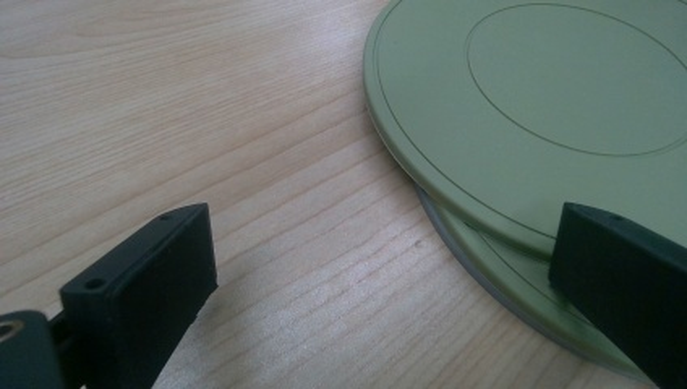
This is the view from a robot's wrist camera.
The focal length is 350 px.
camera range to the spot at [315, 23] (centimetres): 17
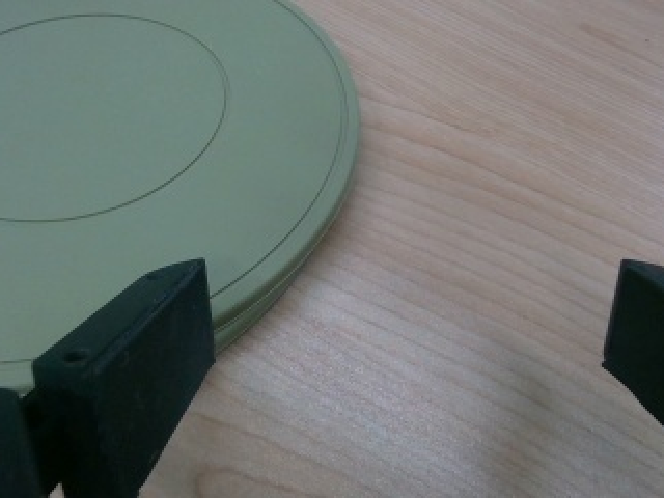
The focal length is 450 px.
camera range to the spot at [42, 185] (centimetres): 10
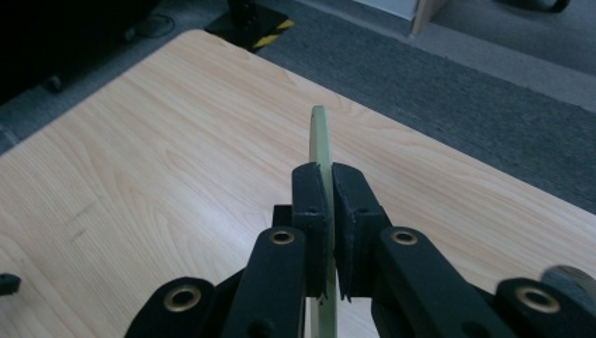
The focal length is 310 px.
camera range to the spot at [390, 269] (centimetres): 6
